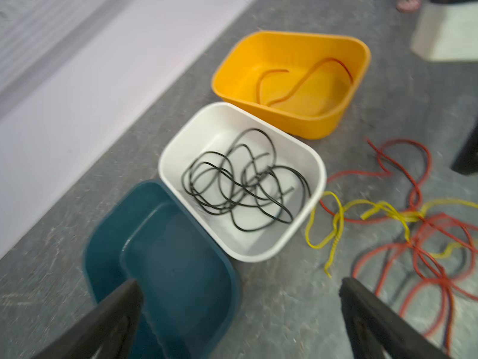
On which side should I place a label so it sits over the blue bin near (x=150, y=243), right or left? Left
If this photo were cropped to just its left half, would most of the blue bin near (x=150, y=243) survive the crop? Yes
